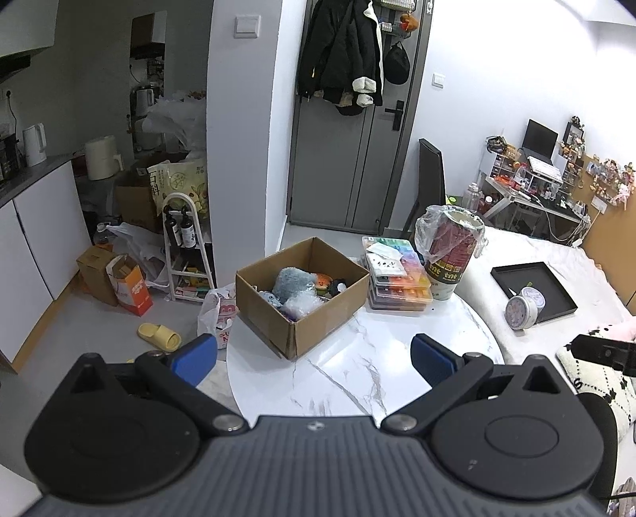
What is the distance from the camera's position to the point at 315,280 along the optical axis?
0.543m

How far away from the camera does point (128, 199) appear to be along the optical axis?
1.455 m

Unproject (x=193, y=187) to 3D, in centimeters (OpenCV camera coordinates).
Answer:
(-50.0, -32.5, 112.1)

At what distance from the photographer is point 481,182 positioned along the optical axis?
6.118 ft

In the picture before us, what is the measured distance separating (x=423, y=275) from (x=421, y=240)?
80 mm

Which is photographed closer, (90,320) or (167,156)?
(90,320)

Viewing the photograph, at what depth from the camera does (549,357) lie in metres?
0.827

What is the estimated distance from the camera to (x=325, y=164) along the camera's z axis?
196.7 centimetres

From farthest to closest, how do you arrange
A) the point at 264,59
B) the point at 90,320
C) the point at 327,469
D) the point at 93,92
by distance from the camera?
the point at 93,92 → the point at 90,320 → the point at 264,59 → the point at 327,469

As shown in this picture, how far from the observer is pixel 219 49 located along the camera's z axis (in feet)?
2.559

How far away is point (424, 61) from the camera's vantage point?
1.457 meters

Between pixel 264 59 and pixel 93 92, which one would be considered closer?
pixel 264 59

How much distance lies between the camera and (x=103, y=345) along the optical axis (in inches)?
45.20

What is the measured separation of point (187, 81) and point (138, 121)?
0.680 meters

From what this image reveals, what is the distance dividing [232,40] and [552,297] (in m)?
1.727

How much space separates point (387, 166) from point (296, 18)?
1.189 metres

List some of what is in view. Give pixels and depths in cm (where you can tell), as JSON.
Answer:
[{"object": "white marble round table", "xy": [358, 374], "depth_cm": 47.6}, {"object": "grey-blue plush toy", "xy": [292, 282], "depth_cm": 52.5}, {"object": "orange soft toy", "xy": [323, 282]}, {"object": "clear crinkly bag", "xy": [302, 305]}]

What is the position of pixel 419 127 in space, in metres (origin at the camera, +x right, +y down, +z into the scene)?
(0.705, -0.932, 1.755)
